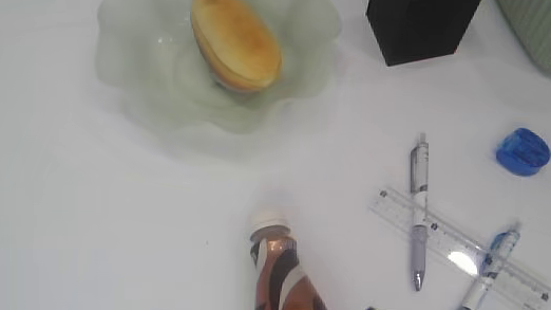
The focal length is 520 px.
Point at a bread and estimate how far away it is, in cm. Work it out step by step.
Location: (240, 49)
Opposite edges: (204, 56), (260, 18)
Size in the image = √((260 − 204)² + (56 − 18)²) = 68 px
Real size ≈ 6.0 cm
Depth = focal length × real size / size in the image = 520 × 6.0 / 68 = 45.9 cm
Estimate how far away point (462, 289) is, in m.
0.427
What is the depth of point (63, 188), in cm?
45.8
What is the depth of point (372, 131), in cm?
48.6
